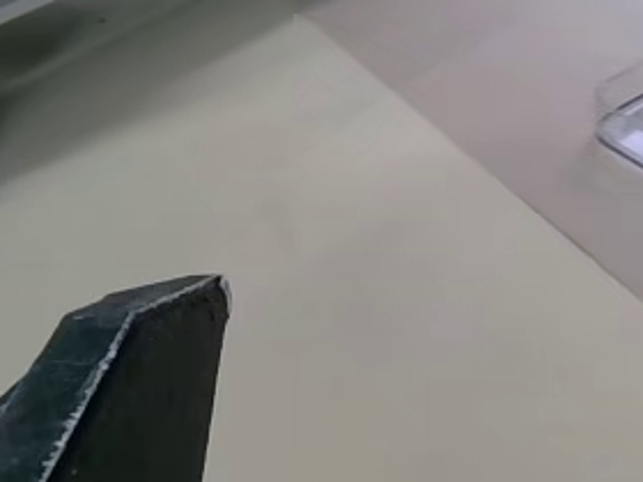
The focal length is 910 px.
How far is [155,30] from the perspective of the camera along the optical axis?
458 mm

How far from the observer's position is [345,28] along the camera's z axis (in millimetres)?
454

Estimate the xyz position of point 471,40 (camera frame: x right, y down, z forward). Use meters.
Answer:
(0.073, -0.097, 0.436)

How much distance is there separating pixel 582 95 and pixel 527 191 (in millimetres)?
72

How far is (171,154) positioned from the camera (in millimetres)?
386

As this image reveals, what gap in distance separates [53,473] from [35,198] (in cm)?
31.8

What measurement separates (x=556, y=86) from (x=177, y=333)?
1.131 feet

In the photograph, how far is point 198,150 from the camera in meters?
0.389

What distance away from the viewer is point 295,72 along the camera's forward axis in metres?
0.429

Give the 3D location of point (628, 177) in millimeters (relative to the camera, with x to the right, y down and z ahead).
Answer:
(122, -25, 352)

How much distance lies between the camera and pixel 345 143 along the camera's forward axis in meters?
0.386

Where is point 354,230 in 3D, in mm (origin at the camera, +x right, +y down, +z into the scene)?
(13, -4, 345)

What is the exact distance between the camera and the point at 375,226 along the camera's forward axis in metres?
0.345

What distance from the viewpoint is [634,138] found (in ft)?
1.209

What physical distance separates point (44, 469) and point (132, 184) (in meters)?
0.316

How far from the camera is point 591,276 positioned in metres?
0.315
